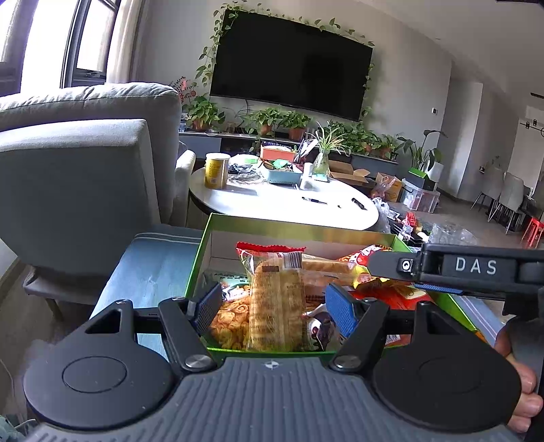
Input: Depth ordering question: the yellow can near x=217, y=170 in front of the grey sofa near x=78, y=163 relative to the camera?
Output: No.
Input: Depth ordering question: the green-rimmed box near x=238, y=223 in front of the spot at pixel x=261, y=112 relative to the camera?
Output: Yes.
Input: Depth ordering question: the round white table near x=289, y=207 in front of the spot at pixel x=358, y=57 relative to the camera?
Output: Yes.
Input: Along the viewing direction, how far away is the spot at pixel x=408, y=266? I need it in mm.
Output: The depth is 114 mm.
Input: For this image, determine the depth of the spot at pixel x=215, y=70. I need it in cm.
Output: Approximately 184.5 cm.
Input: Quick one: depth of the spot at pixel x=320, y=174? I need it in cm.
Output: The camera is 113.1 cm from the spot at pixel x=320, y=174.
